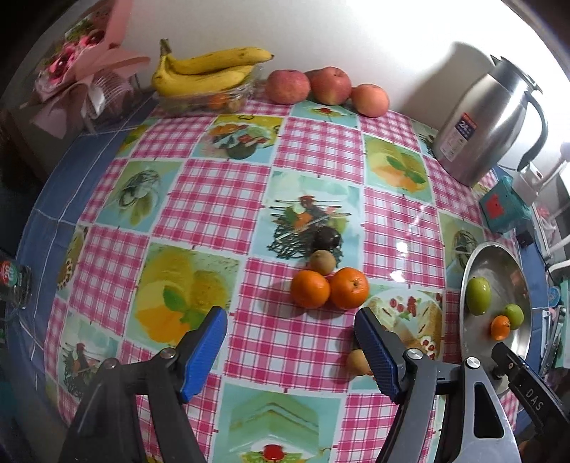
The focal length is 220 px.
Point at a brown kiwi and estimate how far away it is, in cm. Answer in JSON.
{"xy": [321, 263], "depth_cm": 20.6}
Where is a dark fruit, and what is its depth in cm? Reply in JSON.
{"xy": [327, 238], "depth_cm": 21.9}
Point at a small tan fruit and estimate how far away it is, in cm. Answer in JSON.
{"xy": [358, 362], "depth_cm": 17.3}
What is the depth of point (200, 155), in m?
0.27
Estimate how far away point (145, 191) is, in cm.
24.8
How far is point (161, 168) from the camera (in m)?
0.26
